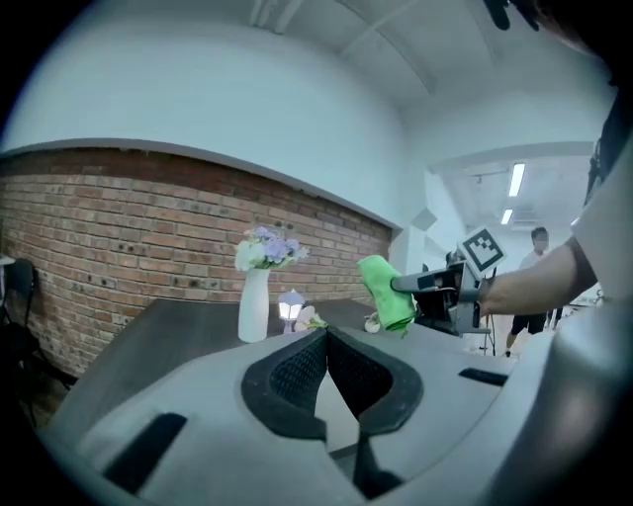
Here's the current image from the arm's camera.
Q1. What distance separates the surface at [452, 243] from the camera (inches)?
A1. ~91.6in

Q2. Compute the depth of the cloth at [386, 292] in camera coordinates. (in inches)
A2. ~10.1in

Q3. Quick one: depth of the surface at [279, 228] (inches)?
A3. ~31.6in

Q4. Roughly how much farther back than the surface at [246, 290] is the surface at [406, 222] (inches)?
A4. ~34.6in

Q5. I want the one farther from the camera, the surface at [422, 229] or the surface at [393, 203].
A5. The surface at [422, 229]

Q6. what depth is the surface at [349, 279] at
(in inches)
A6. ~43.9in

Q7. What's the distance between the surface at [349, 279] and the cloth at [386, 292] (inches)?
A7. ~34.4in

